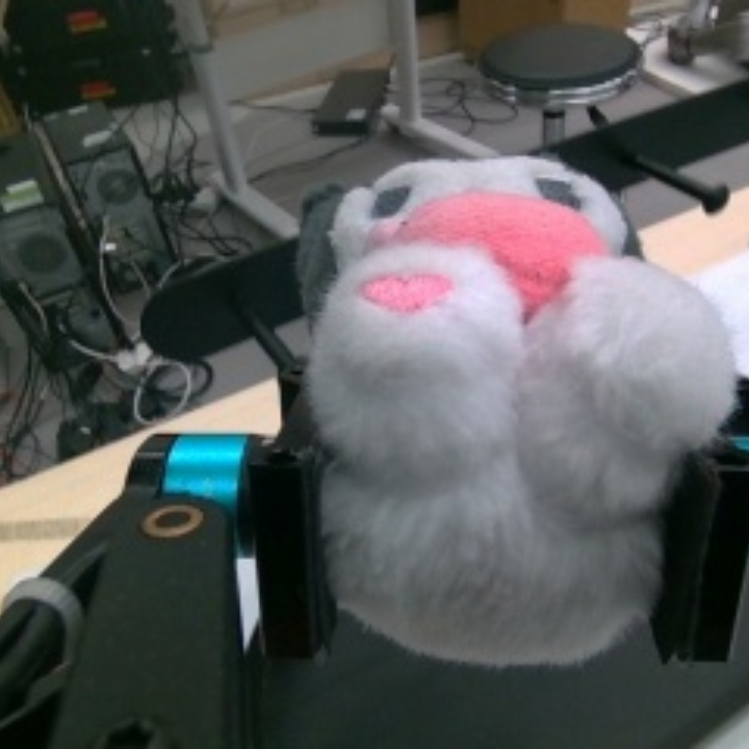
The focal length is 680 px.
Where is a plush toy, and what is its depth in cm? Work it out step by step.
Location: (522, 376)
Edges: (318, 422), (733, 397)
Span in pixels = √((733 − 318)² + (422 − 397)²) = 416 px
Physical span ≈ 4.3 cm
Depth = focal length × physical span / span in pixels = 680 × 4.3 / 416 = 7.0 cm
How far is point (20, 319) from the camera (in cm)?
132.4
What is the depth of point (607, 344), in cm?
6.7
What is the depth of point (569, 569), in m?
0.070
